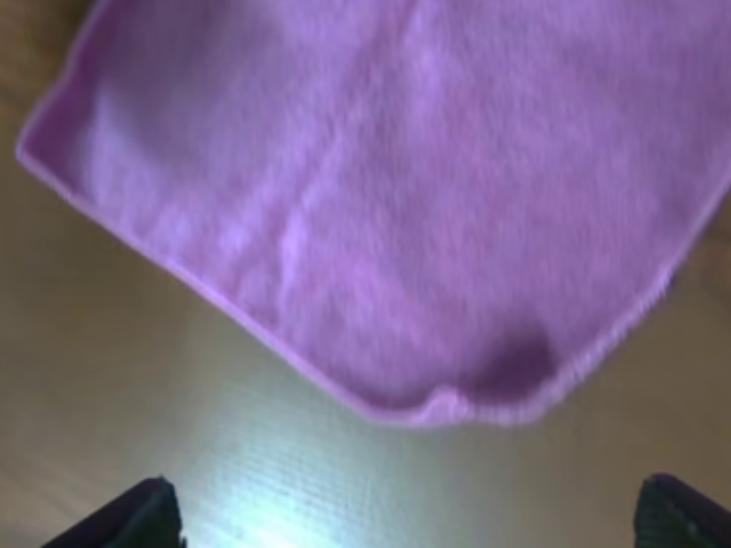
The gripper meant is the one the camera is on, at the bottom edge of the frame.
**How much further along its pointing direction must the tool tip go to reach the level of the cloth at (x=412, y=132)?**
20.8 cm.

